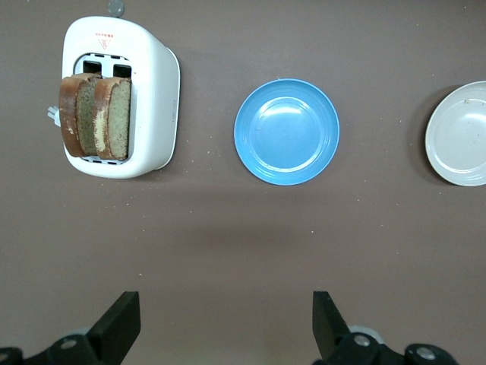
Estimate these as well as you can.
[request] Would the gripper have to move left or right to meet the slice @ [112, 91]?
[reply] Horizontally, the slice @ [112, 91] is offset from the gripper to the left.
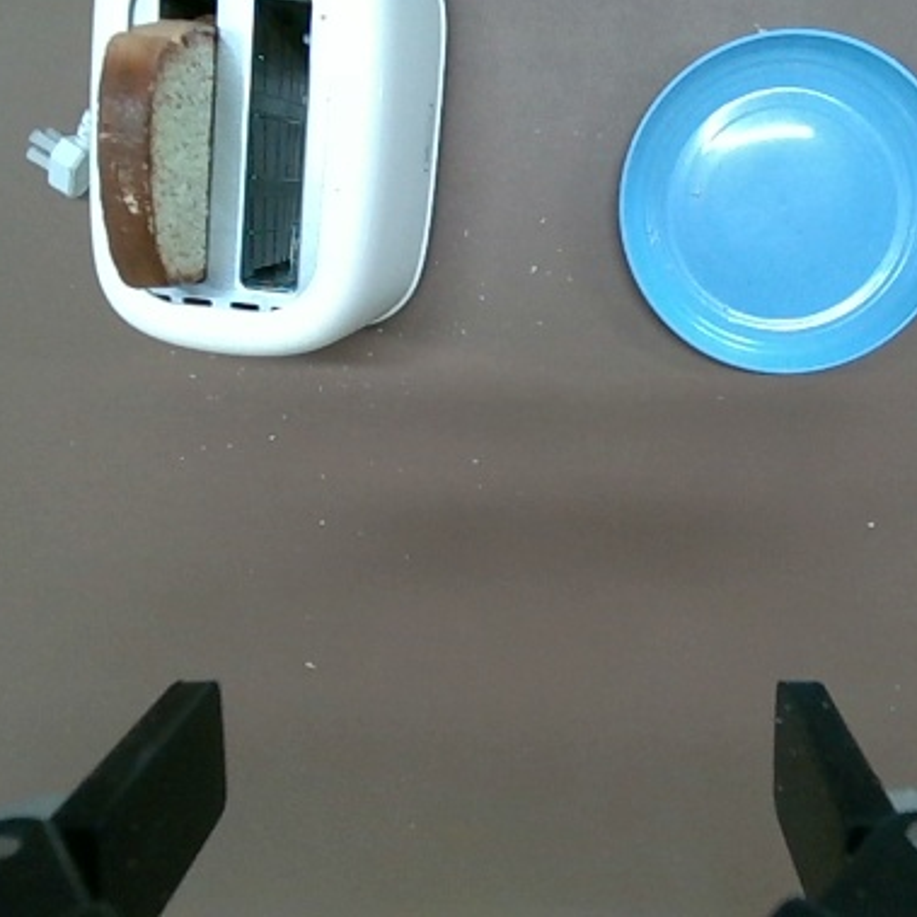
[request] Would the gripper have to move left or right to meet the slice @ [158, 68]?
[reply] Horizontally, the slice @ [158, 68] is offset from the gripper to the left.
